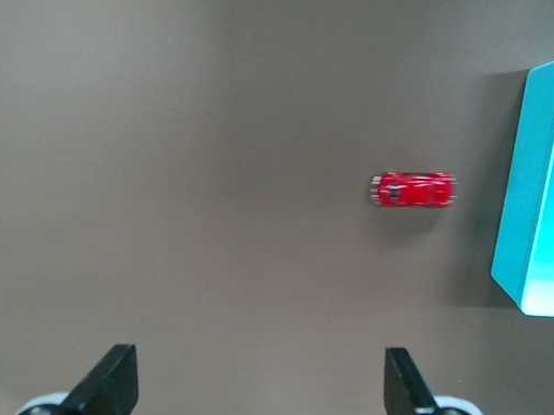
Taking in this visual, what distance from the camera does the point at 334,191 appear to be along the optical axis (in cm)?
58.9

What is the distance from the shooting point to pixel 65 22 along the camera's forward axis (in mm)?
546

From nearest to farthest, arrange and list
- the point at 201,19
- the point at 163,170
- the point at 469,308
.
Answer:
the point at 201,19, the point at 163,170, the point at 469,308

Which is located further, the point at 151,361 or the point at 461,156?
the point at 151,361

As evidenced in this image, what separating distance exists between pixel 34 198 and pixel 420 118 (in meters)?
0.546

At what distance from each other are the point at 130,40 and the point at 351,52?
0.946ft

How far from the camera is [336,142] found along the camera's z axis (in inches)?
22.60

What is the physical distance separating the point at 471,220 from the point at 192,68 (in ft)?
1.451

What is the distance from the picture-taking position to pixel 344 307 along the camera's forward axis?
627 millimetres

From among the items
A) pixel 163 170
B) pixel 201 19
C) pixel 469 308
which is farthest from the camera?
pixel 469 308

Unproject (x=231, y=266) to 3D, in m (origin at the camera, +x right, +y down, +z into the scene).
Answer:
(-0.065, 0.085, 0.615)

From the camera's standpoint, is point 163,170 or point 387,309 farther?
point 387,309

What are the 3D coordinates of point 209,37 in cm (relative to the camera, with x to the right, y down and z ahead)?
(-8.7, -22.1, 54.7)

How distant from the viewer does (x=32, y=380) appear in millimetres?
662

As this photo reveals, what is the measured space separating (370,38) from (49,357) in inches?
25.93

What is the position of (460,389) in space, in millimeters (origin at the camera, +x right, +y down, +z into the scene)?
(291, 289, 656)

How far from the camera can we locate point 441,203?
0.563m

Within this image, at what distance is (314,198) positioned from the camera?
23.30 inches

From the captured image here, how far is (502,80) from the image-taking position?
0.552m

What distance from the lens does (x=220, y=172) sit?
0.585 meters

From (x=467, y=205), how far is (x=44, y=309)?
2.091ft

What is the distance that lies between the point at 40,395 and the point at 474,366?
2.227 ft

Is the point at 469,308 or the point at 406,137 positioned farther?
the point at 469,308
